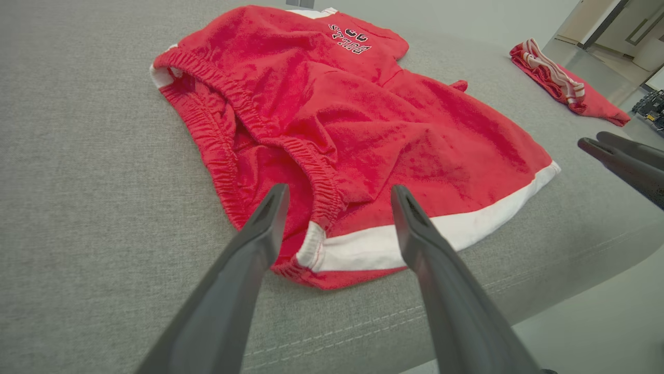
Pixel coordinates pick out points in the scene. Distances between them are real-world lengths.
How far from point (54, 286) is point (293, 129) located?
15.6 cm

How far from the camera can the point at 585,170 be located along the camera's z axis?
305 mm

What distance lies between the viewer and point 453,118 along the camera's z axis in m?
0.259

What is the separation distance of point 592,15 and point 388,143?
4.448m

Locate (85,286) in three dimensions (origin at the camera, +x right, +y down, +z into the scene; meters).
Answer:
(-0.124, 0.055, 0.120)

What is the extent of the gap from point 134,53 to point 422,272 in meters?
0.285

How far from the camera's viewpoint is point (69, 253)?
0.124m

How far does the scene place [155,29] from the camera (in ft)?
0.820

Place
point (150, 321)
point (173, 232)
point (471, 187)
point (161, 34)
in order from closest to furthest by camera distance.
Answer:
point (150, 321) < point (173, 232) < point (471, 187) < point (161, 34)

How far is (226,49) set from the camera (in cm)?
20.1

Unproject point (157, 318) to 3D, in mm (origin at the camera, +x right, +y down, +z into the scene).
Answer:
(-89, 71, 124)

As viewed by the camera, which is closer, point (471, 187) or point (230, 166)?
point (230, 166)

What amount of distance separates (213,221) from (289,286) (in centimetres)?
6.1

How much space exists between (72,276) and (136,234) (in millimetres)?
33

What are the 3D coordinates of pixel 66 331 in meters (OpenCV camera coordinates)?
(-0.125, 0.073, 0.109)

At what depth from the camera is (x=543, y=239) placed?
0.745ft

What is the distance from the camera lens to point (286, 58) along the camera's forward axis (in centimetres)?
22.1

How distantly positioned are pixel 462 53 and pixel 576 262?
35.7 cm

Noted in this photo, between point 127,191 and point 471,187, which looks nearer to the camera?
point 127,191

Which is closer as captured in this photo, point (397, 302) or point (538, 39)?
point (397, 302)

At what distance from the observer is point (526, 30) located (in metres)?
0.921

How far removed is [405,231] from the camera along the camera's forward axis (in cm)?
8.9

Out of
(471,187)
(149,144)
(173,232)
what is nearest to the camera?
(173,232)
